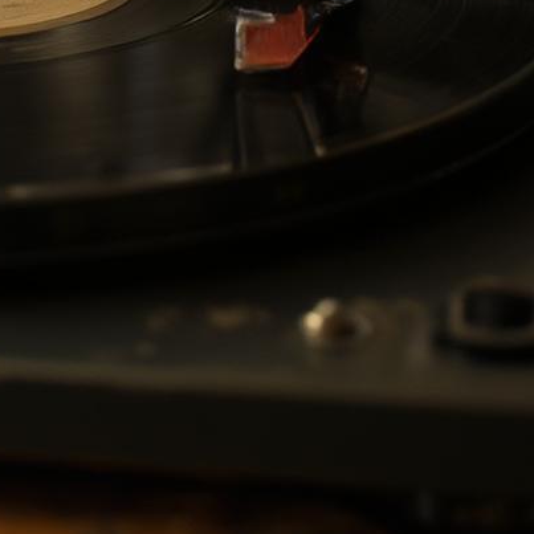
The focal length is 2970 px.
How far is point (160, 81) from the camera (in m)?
0.560
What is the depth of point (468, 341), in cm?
48.5
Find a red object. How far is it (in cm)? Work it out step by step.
Position in the image: (272, 40)
Endpoints: (236, 53), (316, 24)
Apparent span = sqrt((316 - 236)^2 + (53 - 24)^2) = 85 px
True span: about 1.6 cm
Depth = focal length * true span / apparent span = 2970 * 1.6 / 85 = 55.9 cm
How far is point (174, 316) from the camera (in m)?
0.501
